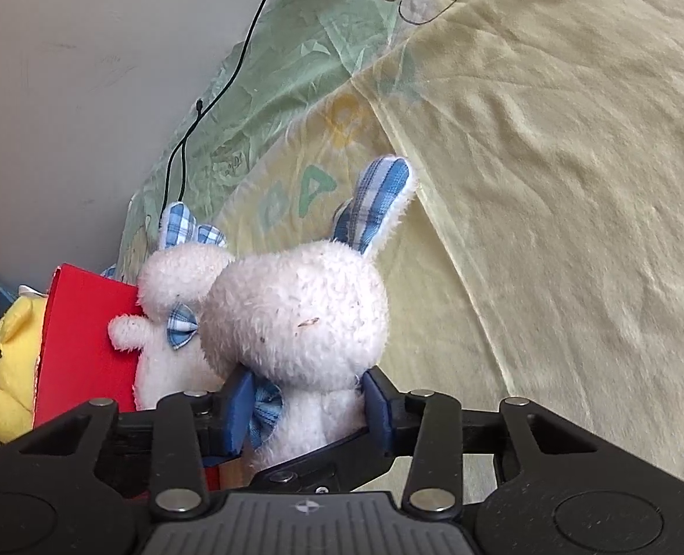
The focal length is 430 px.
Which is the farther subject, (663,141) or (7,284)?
(7,284)

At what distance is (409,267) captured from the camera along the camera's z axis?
0.196 metres

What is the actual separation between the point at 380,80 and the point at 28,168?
690 millimetres

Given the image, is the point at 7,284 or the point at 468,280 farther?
the point at 7,284

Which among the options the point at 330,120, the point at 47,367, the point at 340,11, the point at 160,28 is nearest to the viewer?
the point at 47,367

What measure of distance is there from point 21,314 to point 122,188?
56.3 centimetres

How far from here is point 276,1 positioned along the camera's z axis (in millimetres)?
446

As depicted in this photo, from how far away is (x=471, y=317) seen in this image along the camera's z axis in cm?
16.4

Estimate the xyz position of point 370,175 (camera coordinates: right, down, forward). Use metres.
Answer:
(0.012, -0.041, 0.170)

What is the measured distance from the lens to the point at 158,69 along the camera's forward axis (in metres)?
0.532

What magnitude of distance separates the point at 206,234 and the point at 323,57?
0.170 metres

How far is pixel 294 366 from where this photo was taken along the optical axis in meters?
0.119

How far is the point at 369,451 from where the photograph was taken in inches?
4.79

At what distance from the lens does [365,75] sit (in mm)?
252

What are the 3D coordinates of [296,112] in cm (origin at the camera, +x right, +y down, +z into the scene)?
(-3.5, -13.1, 32.6)

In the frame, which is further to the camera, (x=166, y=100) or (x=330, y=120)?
(x=166, y=100)

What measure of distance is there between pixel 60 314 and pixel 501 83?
28.5 cm

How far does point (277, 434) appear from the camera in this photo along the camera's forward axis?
0.405ft

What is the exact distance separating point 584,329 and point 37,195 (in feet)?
2.842

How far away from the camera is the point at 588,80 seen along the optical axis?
0.144 m

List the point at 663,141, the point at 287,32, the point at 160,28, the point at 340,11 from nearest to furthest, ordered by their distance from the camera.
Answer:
the point at 663,141 < the point at 340,11 < the point at 287,32 < the point at 160,28

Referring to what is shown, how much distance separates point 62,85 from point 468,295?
646 millimetres

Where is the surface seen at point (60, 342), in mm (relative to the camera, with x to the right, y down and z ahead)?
(-174, 42, 227)
